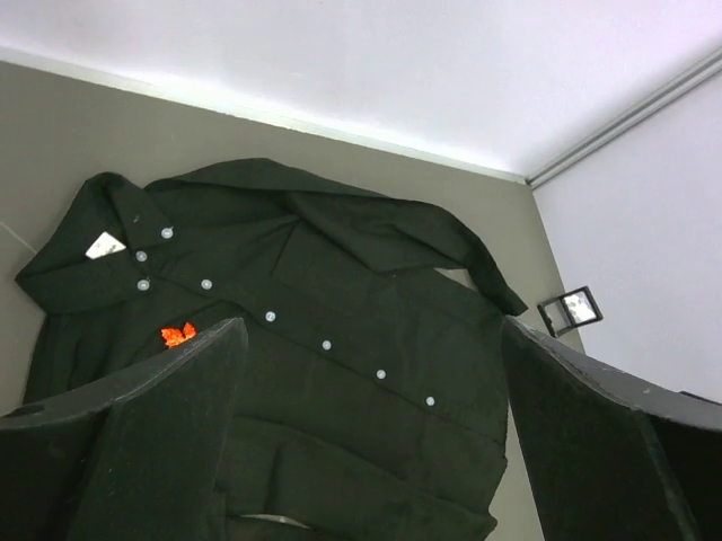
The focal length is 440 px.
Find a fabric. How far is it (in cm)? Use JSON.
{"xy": [369, 431], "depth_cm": 56.1}
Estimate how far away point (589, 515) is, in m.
0.09
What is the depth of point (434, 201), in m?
0.81
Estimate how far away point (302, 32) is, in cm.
56.1
